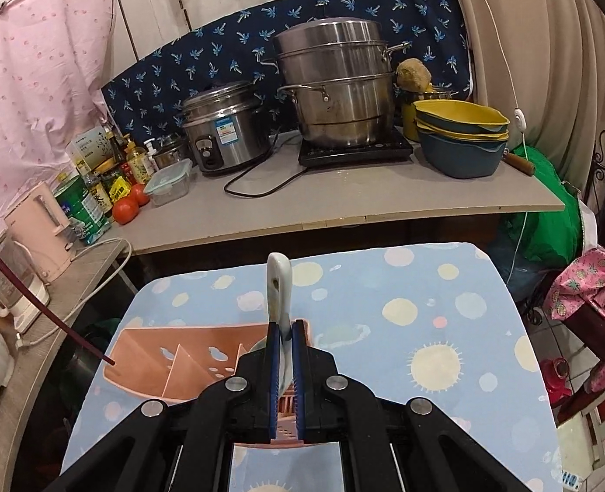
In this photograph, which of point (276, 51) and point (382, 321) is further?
point (276, 51)

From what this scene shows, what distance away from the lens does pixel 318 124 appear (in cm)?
60.4

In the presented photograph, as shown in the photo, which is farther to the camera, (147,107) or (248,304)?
(147,107)

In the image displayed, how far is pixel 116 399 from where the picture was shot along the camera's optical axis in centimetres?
29.5

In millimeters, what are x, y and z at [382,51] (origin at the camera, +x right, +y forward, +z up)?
(190, 486, 449)

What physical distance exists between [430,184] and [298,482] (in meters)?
0.57

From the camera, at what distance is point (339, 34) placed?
443 millimetres

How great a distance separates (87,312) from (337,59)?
2.915 feet

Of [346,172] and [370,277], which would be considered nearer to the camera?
[370,277]

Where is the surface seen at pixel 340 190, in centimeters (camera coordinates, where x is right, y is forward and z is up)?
(8.0, 56.0, 11.7)

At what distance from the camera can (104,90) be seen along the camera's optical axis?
31.93 inches

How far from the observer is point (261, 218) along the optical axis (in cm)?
53.4

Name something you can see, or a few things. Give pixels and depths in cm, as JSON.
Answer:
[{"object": "steel steamer", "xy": [337, 84], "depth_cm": 51.3}, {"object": "blue table", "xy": [437, 319], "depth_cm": 31.2}, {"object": "holder", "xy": [144, 363], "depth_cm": 22.3}, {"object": "rice cooker", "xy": [223, 132], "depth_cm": 68.5}, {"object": "grey counter", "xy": [372, 206], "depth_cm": 49.1}]

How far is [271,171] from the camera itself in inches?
28.18

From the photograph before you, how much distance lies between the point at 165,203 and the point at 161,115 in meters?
0.51

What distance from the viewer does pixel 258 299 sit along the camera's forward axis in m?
0.41

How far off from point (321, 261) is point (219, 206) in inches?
12.38

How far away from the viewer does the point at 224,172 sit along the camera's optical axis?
0.78m
